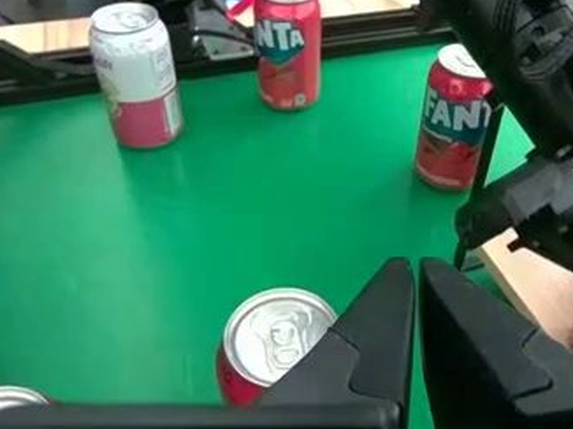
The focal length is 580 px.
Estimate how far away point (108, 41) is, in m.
0.467
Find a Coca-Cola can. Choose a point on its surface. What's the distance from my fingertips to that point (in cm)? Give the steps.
Where the fingertips would meet: at (426, 289), depth ≈ 10.9 cm
Coca-Cola can: at (278, 324), depth ≈ 27.0 cm
Ahead = object depth - fingertip depth = 27.0 - 10.9 = 16.1 cm
Right of the fingertips ≈ -5.4 cm
Down from the fingertips ≈ 4.4 cm
Total distance = sqrt(ahead^2 + right^2 + down^2) = sqrt(16.1^2 + (-5.4)^2 + 4.4^2) = 17.5 cm
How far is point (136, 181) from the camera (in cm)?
50.9
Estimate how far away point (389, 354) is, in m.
0.068
